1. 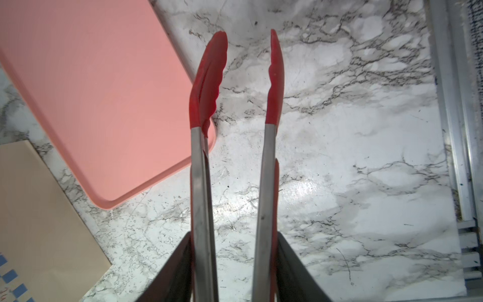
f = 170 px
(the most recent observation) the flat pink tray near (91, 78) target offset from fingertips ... 8.4 inches to the left / 2.3 inches up / 8.3 inches forward.
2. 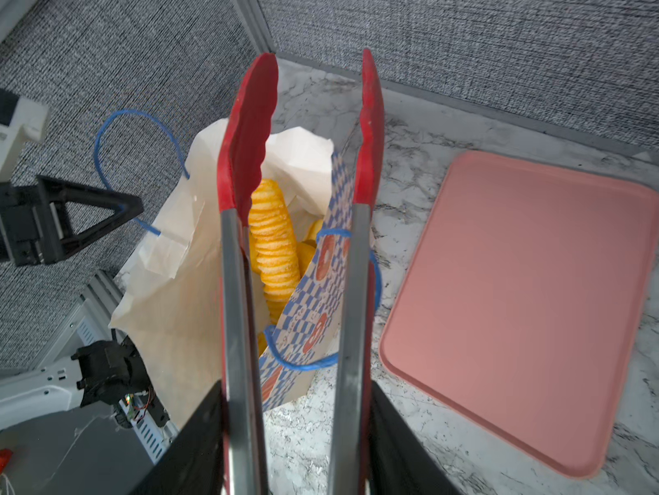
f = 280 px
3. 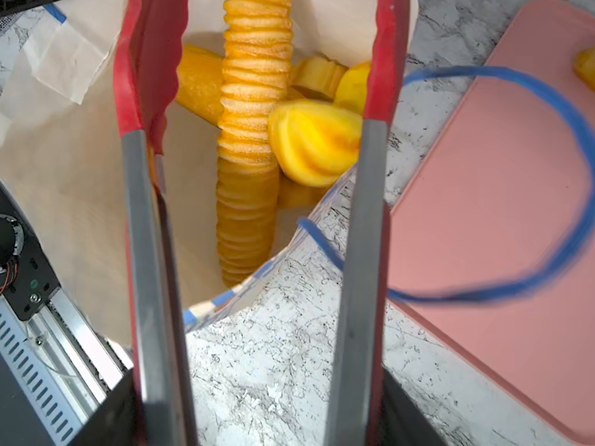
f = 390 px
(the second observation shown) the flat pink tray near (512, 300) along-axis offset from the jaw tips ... 10.1 inches.
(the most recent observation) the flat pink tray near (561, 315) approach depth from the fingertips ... 8.7 inches.
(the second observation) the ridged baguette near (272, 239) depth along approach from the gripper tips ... 10.1 inches.
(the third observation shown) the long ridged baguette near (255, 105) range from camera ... 10.7 inches.
